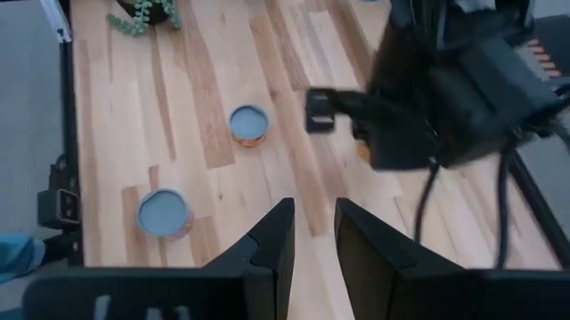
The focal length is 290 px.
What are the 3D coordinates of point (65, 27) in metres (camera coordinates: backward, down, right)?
(-0.512, -0.240, -0.406)

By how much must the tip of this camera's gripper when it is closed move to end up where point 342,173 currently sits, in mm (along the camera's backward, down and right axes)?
(-386, 5, 78)

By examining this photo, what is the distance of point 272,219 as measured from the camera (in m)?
0.084

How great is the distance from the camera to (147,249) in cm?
41.5

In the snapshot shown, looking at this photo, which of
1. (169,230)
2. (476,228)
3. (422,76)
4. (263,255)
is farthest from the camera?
(476,228)

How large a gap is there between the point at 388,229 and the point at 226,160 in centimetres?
42.1

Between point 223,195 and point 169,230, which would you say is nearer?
point 169,230

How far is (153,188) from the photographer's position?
446 mm

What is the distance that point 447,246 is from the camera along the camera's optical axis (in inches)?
18.63

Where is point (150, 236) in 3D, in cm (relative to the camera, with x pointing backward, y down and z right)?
(-42.1, 11.3, -20.7)

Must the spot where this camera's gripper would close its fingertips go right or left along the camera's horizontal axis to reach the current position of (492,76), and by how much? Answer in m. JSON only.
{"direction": "right", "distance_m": 0.113}

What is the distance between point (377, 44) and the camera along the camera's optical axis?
547 millimetres

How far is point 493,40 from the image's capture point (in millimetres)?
182

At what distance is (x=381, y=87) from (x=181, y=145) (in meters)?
0.344

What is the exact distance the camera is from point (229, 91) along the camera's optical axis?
524 mm

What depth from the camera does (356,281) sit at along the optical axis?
82 mm

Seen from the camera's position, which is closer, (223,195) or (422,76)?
(422,76)

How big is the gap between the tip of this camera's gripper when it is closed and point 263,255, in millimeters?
49

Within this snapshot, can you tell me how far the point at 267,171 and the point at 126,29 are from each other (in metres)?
0.380

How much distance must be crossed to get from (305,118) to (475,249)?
38.8 cm

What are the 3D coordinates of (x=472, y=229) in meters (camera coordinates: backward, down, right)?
(-0.489, 0.119, 0.311)

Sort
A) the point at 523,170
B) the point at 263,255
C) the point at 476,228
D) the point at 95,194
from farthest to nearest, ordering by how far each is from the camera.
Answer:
the point at 523,170 > the point at 476,228 > the point at 95,194 > the point at 263,255

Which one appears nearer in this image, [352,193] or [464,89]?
[464,89]

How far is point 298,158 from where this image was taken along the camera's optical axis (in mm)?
495

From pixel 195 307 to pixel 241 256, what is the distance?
0.029 m

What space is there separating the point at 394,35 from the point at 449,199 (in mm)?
388

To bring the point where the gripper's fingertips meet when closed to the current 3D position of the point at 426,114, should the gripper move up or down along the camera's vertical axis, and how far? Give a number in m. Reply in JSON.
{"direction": "up", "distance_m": 0.054}
